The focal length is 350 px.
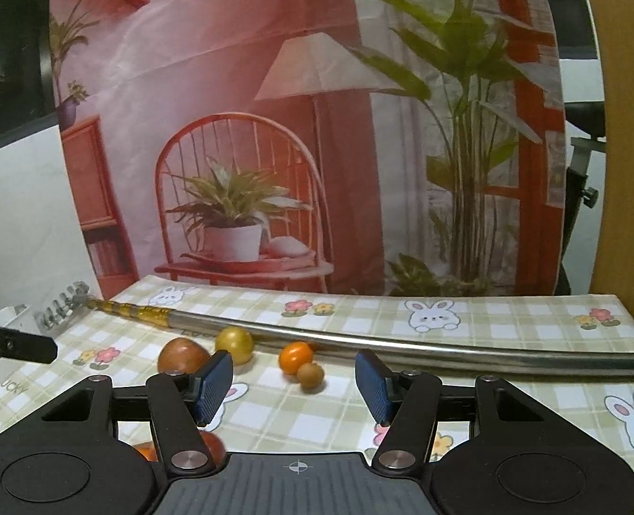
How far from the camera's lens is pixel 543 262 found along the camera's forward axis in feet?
2.029

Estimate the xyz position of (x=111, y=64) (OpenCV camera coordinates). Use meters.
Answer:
(-0.496, -0.488, 0.670)

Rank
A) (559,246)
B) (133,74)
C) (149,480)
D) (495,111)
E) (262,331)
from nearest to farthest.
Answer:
(149,480)
(262,331)
(495,111)
(559,246)
(133,74)

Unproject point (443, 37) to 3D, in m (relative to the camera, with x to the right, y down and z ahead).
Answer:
(0.235, -0.400, 0.523)

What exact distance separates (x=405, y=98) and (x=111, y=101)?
0.682 metres

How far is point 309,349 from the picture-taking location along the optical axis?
38.2cm

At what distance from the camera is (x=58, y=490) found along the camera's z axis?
1.45 inches

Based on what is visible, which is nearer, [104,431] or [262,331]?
[104,431]

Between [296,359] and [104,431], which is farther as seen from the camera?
[296,359]

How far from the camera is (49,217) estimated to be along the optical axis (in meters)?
1.134

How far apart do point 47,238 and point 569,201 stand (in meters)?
1.827

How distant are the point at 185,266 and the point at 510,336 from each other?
73.4cm

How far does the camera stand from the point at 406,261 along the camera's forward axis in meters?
0.710

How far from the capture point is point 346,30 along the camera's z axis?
0.558m

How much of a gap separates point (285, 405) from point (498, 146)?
565 mm

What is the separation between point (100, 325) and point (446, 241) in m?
0.666

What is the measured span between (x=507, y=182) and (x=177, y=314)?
0.621 meters

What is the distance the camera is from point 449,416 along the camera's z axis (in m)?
0.084

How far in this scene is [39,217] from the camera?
111.6 centimetres

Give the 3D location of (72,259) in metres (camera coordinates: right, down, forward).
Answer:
(-1.011, -0.003, 1.217)

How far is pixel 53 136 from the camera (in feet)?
3.445

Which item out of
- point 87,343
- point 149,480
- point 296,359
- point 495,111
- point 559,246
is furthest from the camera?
point 559,246

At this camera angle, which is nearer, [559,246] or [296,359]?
[296,359]
